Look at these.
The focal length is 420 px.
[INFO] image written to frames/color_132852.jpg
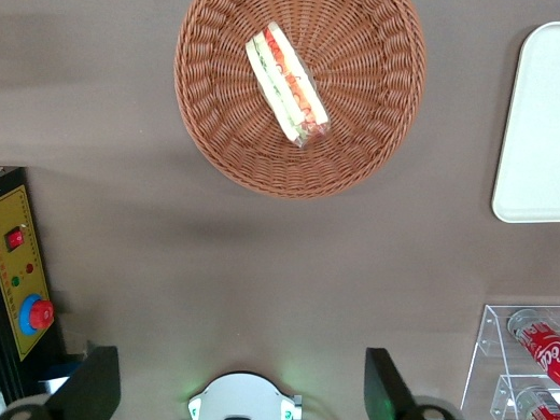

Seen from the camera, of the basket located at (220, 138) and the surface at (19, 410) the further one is the basket located at (220, 138).
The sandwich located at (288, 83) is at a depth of eighteen inches.
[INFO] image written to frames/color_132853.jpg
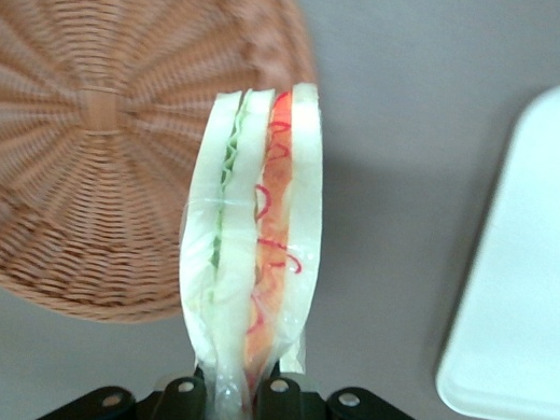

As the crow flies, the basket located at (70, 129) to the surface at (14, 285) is five inches.
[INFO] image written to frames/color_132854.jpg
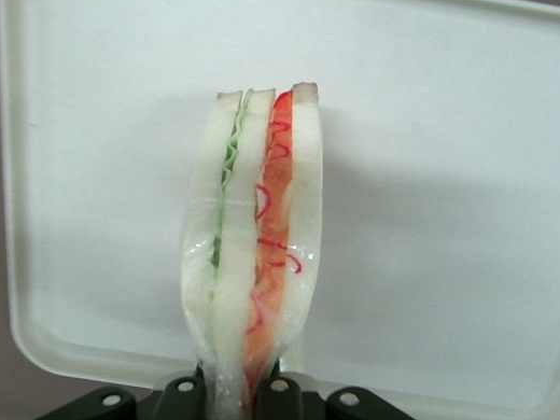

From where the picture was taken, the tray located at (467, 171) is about ten inches away.
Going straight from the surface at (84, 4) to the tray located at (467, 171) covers nine inches.
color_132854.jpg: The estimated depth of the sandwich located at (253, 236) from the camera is five inches.
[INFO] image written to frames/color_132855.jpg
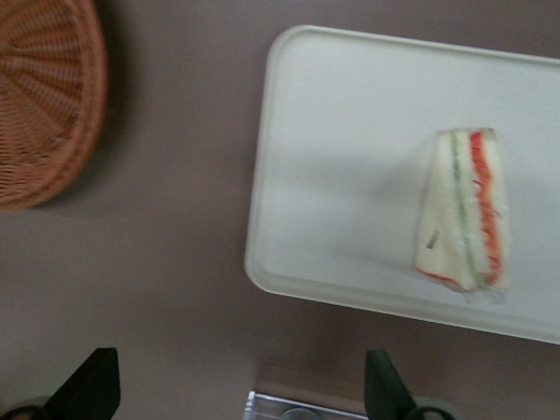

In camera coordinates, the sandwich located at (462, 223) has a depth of sixteen inches.
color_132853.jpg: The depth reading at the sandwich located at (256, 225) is five inches.
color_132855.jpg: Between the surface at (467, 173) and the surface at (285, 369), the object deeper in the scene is the surface at (285, 369).
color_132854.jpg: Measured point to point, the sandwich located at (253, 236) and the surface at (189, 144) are five inches apart.
